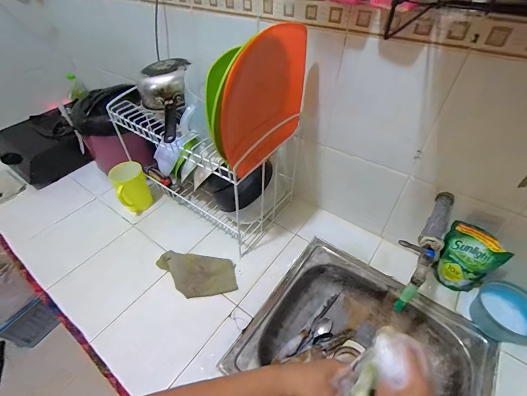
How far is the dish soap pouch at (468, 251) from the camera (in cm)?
58.5
